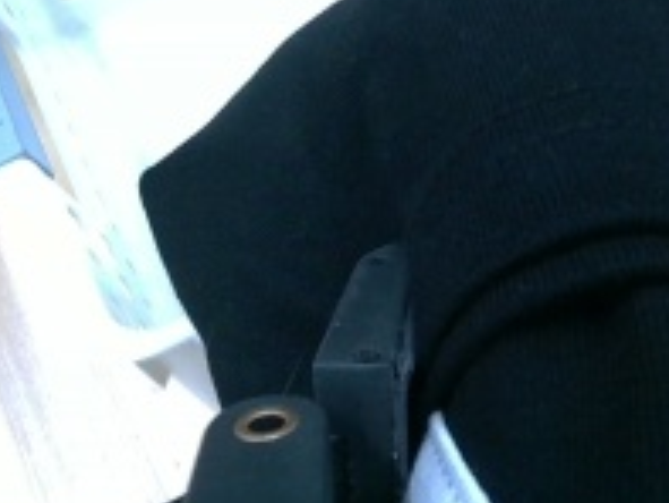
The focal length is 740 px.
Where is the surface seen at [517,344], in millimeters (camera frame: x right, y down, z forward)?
(18, 9, 73)

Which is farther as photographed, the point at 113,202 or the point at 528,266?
the point at 113,202

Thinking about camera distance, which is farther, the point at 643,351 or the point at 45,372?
the point at 45,372

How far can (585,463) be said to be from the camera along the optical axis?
0.062 meters

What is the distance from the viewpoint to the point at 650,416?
62 mm

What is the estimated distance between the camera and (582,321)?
0.071 m

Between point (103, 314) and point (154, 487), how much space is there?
87 mm

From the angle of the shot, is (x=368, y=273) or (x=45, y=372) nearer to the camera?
(x=368, y=273)

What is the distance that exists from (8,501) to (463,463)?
8.31 inches

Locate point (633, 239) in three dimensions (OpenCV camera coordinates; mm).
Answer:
(31, -1, 72)

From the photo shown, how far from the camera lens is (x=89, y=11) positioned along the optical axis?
331 millimetres

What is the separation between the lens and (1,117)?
20.4cm

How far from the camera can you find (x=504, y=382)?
7.1 centimetres

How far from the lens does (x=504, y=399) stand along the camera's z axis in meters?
0.070

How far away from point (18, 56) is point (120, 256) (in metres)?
0.082

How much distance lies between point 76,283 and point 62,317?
0.099 m

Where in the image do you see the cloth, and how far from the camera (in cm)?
[562,178], 7.6 cm

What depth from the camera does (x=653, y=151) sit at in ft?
0.250
